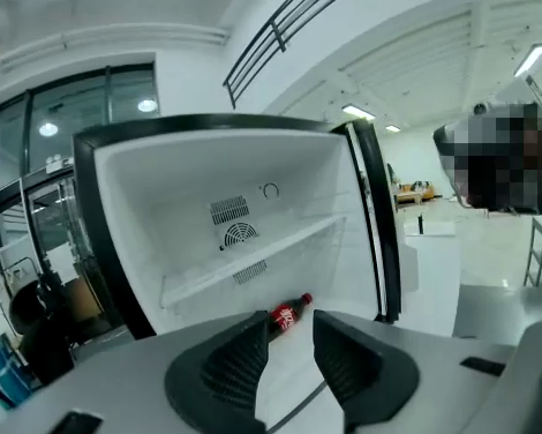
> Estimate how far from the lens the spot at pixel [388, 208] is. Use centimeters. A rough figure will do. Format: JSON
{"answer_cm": 32}
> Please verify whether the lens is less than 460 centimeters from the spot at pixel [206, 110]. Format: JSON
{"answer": true}
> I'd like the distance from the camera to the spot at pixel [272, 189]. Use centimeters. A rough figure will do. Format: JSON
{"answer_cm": 49}
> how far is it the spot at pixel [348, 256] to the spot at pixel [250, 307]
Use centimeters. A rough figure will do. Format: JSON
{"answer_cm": 29}
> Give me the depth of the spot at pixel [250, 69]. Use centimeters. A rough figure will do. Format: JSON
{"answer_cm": 278}
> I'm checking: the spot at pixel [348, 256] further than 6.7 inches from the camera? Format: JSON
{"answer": true}
